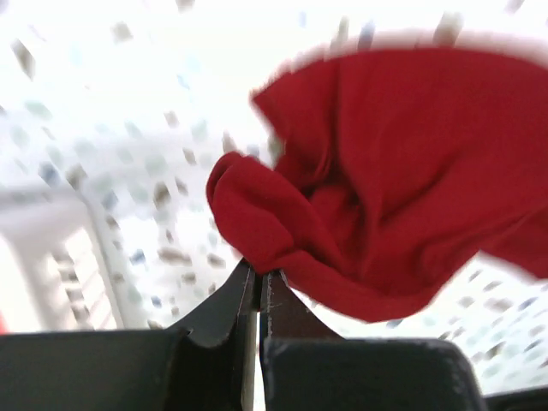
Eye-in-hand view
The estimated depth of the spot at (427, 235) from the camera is 27.4 cm.
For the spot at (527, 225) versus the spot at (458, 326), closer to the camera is the spot at (527, 225).
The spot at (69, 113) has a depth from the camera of 27.2 cm.
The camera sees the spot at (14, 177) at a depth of 28.3 cm.
